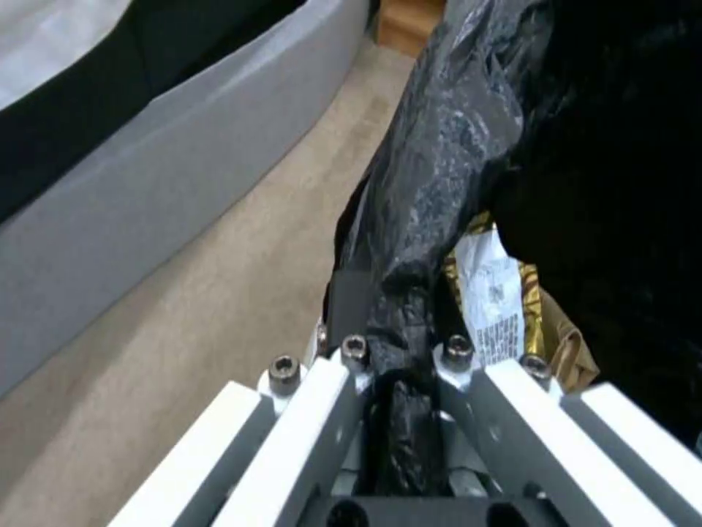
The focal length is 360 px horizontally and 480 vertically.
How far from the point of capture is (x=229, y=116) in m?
0.568

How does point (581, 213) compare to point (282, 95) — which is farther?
point (282, 95)

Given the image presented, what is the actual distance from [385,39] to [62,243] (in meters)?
0.862

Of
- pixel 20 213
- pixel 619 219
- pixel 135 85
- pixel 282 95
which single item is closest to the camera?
pixel 619 219

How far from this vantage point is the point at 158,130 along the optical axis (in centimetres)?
47.7

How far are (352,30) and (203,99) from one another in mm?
466

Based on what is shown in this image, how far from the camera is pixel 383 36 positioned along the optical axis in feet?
3.291

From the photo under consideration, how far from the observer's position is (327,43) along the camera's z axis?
28.84 inches

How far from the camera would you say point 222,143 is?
57.9 centimetres

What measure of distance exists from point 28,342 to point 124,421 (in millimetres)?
138

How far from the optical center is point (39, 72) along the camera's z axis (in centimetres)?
30.2

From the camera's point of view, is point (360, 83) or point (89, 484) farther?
point (360, 83)

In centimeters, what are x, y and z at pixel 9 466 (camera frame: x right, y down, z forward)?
(-40.4, 18.1, 41.4)

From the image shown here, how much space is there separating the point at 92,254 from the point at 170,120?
169mm

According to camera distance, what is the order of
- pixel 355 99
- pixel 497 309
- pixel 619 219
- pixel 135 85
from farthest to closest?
pixel 355 99, pixel 135 85, pixel 619 219, pixel 497 309

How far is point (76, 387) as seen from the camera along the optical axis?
46.7 cm

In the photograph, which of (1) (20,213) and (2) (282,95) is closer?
(1) (20,213)

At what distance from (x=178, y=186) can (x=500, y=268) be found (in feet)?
1.670

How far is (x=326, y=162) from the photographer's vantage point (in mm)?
747

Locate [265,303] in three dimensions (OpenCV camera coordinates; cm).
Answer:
(-13.8, 4.9, 56.7)

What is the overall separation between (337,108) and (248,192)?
289 mm

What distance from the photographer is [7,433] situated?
16.95 inches

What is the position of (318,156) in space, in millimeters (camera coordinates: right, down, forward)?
(-71, -168, 755)
